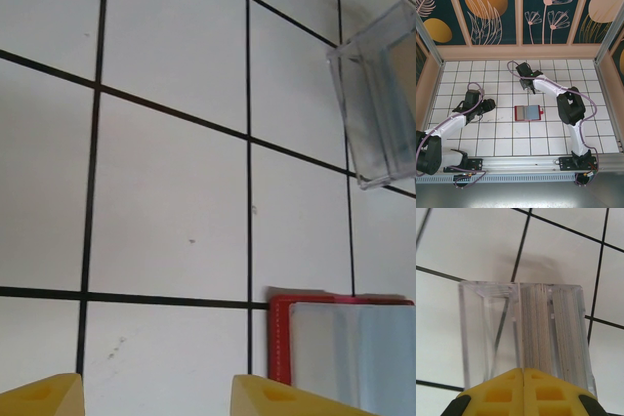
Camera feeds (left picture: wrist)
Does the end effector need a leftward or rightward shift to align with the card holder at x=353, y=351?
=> Right
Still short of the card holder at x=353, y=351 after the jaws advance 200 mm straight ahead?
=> No
